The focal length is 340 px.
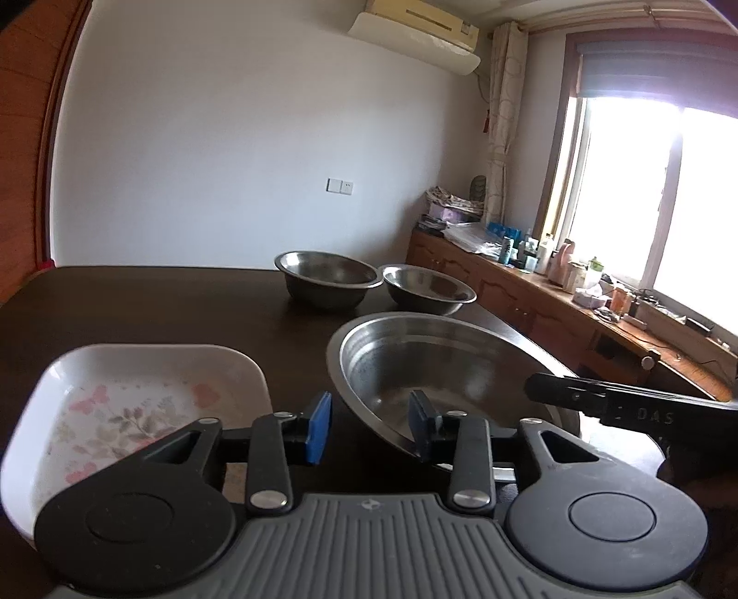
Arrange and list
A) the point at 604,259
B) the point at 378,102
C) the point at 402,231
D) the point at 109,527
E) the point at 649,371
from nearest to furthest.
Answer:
the point at 109,527 < the point at 649,371 < the point at 604,259 < the point at 378,102 < the point at 402,231

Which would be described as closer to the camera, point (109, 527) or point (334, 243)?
point (109, 527)

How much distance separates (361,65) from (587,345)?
1.935 metres

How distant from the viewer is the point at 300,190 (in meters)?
1.906

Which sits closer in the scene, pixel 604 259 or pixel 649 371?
pixel 649 371

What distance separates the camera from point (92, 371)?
0.169 meters

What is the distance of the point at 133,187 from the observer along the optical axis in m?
1.503

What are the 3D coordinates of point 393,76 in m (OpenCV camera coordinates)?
(0.136, -1.536, 1.762)

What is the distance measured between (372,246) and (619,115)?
178.6 centimetres

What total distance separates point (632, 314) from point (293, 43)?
2.253 metres

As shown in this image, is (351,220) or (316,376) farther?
(351,220)

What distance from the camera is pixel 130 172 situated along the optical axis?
1.459 metres

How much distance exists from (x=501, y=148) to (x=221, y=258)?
1837 millimetres

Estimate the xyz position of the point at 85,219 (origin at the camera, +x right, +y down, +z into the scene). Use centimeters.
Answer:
(-167.7, -60.3, 143.9)

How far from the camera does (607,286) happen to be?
1.297 m

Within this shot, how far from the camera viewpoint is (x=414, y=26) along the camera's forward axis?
149.4 cm

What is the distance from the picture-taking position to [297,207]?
194.5 cm

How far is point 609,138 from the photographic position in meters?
1.375

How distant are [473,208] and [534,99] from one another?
860 mm

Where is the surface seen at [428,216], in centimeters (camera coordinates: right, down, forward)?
(37.1, -68.4, 215.4)

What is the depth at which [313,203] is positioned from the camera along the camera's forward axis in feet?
6.462

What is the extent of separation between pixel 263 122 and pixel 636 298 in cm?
209.4

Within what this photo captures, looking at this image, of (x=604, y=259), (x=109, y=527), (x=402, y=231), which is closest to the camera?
(x=109, y=527)
